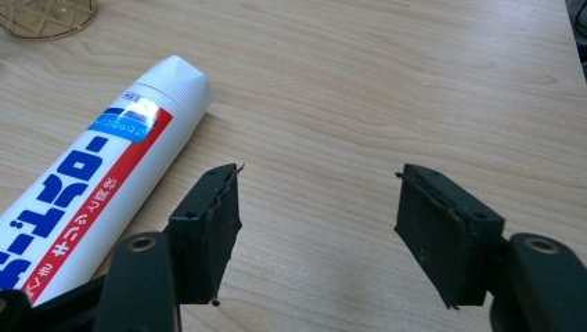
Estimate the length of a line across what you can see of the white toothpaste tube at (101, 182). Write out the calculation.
Actual size: about 4.2 cm
Endpoints: (67, 148), (135, 215)
Apparent size = sqrt((135 - 67)^2 + (215 - 148)^2) = 95 px
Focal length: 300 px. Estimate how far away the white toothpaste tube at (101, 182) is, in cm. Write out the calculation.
Distance from the camera = focal length * actual size / apparent size = 300 * 4.2 / 95 = 13.3 cm
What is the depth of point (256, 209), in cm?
15.6
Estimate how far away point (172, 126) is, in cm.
15.0
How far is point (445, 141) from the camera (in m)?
0.184
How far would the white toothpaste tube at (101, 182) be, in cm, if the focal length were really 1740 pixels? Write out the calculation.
Distance from the camera = focal length * actual size / apparent size = 1740 * 4.2 / 95 = 76.9 cm
